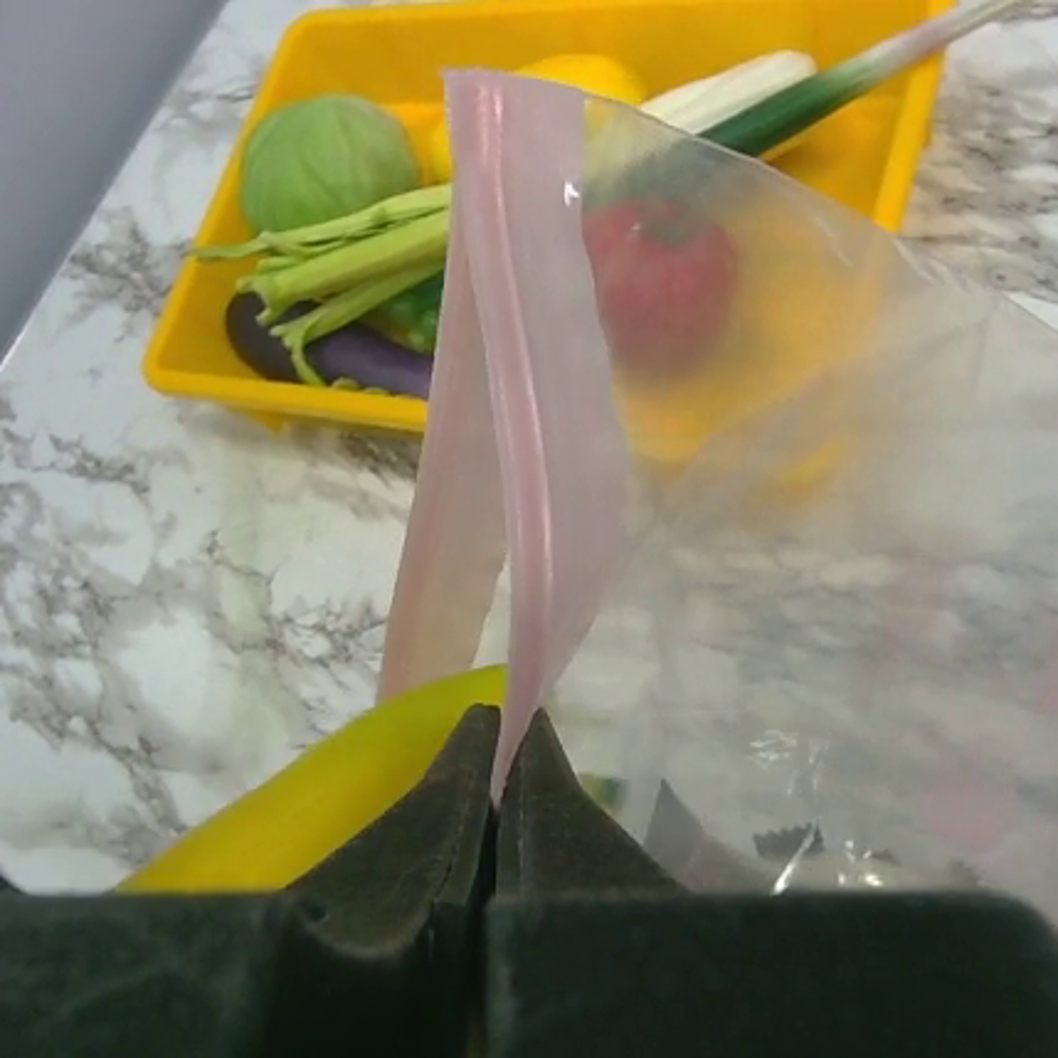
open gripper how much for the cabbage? Approximately 6 centimeters.
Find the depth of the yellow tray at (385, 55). Approximately 56 centimeters.
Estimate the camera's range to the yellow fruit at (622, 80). Approximately 49 centimeters.
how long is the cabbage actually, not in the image Approximately 9 centimeters.
